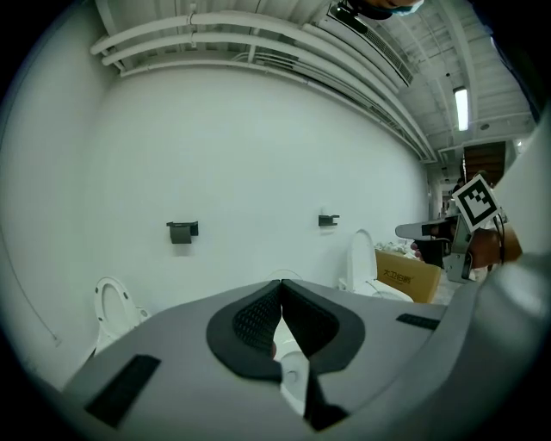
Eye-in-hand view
the spot at pixel x=164, y=263 depth (mm): 703
depth at the spot at pixel x=362, y=245 (mm): 1095
distance between the spot at pixel x=362, y=245 and the spot at pixel x=312, y=232 (mm): 522
the spot at pixel x=345, y=193 depth estimate (mm): 1210
depth reading for the spot at pixel x=312, y=228 (mm): 1089
foreground pick, the spot at pixel x=362, y=200 vs the spot at pixel x=312, y=232: spot at pixel x=312, y=232
depth at the spot at pixel x=264, y=268 (mm): 953
